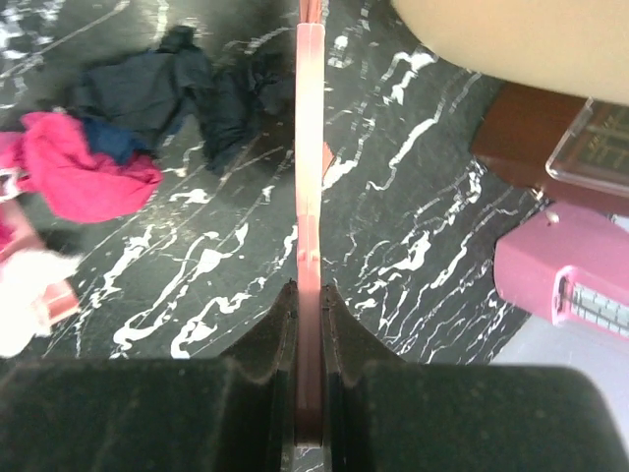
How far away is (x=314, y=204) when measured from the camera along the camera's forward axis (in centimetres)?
14.3

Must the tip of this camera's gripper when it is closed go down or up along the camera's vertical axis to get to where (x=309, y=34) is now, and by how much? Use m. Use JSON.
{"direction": "up", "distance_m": 0.092}

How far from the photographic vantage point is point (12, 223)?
7.82 inches

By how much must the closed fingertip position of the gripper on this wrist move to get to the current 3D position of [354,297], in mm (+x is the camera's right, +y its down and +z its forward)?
(37, 32, 196)

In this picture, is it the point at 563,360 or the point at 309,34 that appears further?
the point at 563,360

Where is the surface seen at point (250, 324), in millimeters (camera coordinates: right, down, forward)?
(-52, 67, 307)

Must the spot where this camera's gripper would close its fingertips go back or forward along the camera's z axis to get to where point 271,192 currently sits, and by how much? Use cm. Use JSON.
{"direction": "forward", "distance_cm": 11.4}

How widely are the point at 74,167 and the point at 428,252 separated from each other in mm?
289

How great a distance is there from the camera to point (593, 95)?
7.95 inches

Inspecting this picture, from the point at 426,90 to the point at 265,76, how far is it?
0.402ft

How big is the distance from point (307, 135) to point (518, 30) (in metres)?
0.127

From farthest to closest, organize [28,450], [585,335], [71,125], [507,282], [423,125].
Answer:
1. [585,335]
2. [507,282]
3. [423,125]
4. [71,125]
5. [28,450]

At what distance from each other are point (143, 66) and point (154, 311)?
0.156m

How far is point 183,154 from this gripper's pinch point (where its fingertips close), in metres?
0.130

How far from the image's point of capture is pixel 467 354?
18.90 inches

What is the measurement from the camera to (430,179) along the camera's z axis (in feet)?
1.050

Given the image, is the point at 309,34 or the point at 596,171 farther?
the point at 596,171

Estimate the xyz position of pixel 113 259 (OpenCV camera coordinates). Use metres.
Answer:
(-0.125, 0.012, 0.237)

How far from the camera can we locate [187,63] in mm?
206

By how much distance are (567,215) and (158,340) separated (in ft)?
1.333

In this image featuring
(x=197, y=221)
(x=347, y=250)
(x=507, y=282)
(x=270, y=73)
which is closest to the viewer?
(x=270, y=73)

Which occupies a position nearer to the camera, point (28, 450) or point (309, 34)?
point (28, 450)

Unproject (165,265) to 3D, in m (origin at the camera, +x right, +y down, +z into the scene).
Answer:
(-0.099, 0.017, 0.254)

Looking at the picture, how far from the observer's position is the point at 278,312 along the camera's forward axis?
0.359 ft

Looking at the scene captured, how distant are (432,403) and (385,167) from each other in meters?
0.274

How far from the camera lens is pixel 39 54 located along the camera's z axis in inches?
7.04

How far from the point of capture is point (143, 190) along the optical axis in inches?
7.92
